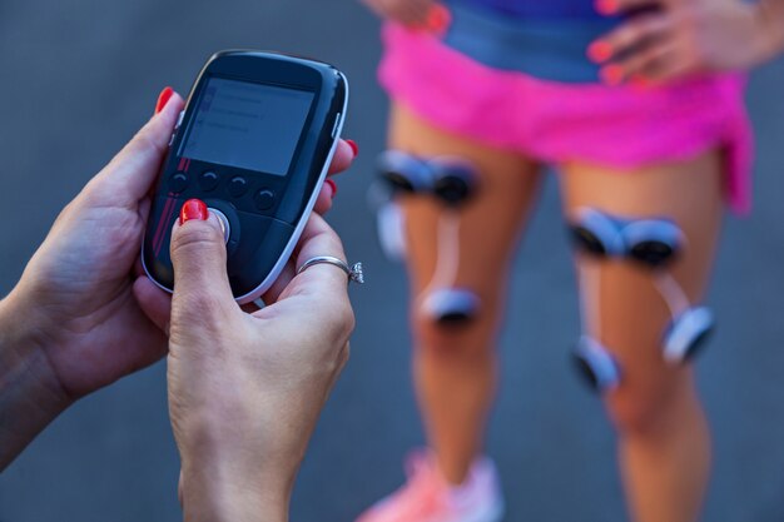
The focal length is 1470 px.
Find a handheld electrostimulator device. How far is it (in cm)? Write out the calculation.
Location: (249, 162)
Endpoints: (169, 289), (294, 59)
Apparent size = sqrt((294 - 169)^2 + (289 - 59)^2) = 262 px
True size: about 11.3 cm
Distance = focal length * true size / apparent size = 1470 * 11.3 / 262 = 63.4 cm
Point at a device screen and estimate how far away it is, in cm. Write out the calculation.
Location: (248, 125)
Endpoints: (189, 132), (306, 119)
Apparent size = sqrt((306 - 189)^2 + (132 - 119)^2) = 118 px
True size: about 5.1 cm
Distance = focal length * true size / apparent size = 1470 * 5.1 / 118 = 63.5 cm
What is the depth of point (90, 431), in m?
0.940
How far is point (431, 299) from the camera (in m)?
0.755
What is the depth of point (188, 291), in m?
0.540
